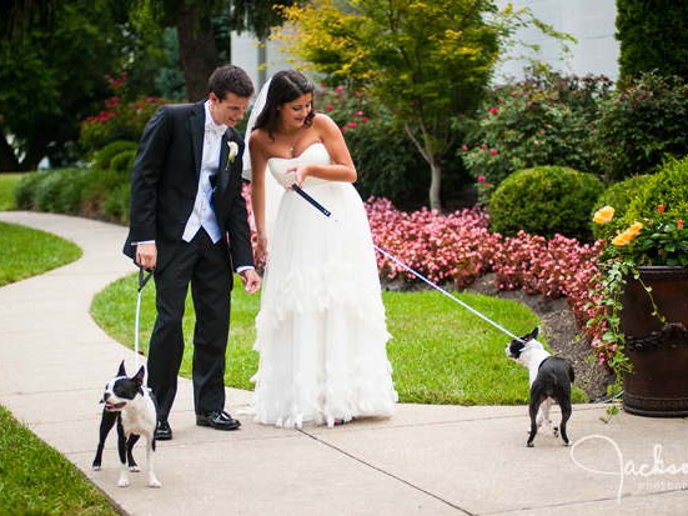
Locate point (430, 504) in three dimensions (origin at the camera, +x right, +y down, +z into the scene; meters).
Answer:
(0.36, 1.04, 3.77)

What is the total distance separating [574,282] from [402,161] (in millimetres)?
6110

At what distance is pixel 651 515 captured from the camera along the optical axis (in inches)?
139

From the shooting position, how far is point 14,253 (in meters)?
13.2

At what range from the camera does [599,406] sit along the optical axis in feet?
17.7

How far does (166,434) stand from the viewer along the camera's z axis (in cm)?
490

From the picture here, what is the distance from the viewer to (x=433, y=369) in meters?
6.50

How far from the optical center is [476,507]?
146 inches

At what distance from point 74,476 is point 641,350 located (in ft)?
10.2

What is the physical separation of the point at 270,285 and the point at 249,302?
4.27m

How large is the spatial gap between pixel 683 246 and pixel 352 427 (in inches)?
83.9

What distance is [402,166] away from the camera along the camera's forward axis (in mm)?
13329

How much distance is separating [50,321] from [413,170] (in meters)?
6.83

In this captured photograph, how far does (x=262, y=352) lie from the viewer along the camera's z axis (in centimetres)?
536

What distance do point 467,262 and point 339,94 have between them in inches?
234

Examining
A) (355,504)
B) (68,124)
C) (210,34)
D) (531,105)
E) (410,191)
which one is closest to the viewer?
(355,504)

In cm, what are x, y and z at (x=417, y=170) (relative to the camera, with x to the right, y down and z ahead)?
(115, -136, 1395)

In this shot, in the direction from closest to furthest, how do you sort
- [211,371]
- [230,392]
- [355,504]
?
1. [355,504]
2. [211,371]
3. [230,392]

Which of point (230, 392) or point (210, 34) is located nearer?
point (230, 392)

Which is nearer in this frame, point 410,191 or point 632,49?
point 632,49

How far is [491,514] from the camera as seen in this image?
11.8ft

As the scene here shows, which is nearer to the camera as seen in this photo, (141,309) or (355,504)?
(355,504)

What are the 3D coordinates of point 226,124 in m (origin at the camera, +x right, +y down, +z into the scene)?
(-0.64, -0.73, 4.92)
